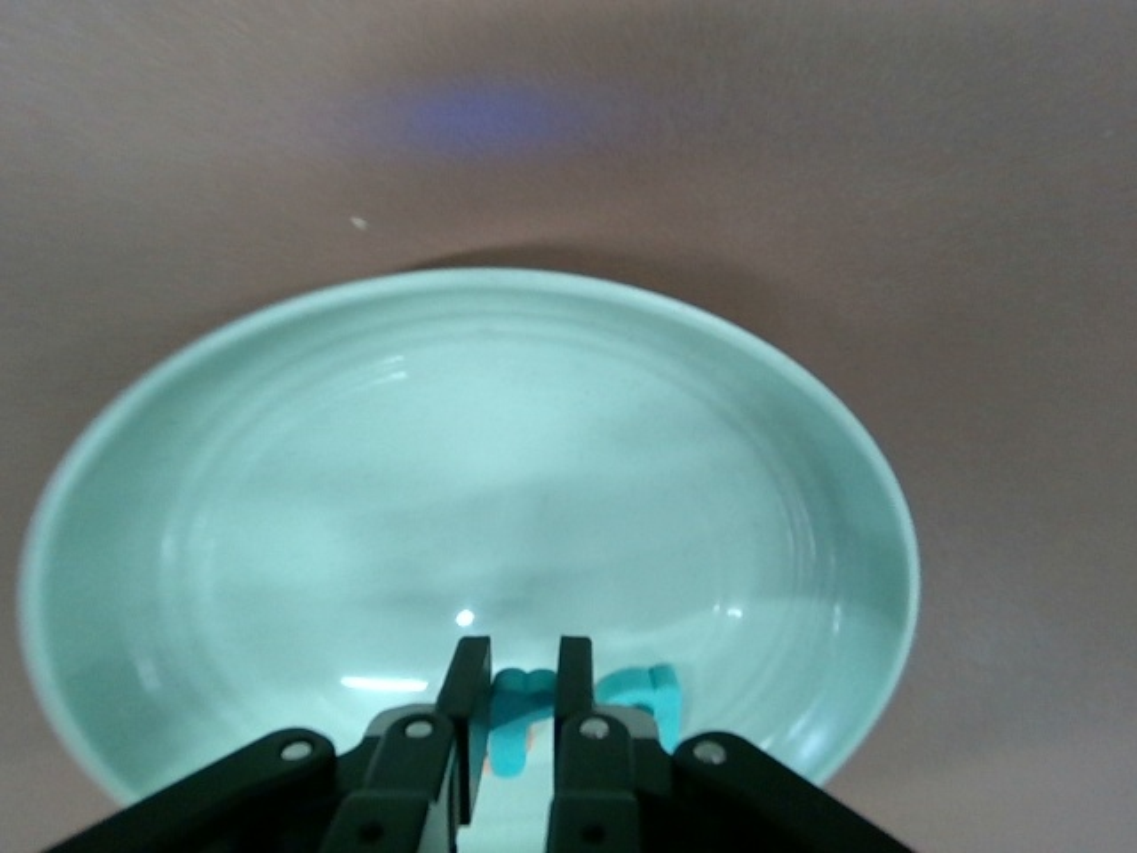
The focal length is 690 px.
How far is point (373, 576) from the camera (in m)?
0.17
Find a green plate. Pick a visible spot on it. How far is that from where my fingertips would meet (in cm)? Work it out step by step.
Where the fingertips would meet: pixel (527, 679), depth: about 16.4 cm
Green plate: pixel (445, 462), depth: about 15.6 cm
Forward = object depth - fingertip depth = 15.6 - 16.4 = -0.8 cm
Right of the fingertips: about -1.8 cm
Down from the fingertips: about -5.2 cm
Distance = sqrt(forward^2 + right^2 + down^2) = sqrt((-0.8)^2 + (-1.8)^2 + (-5.2)^2) = 5.6 cm
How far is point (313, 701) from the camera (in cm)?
18.9
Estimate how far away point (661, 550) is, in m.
0.17
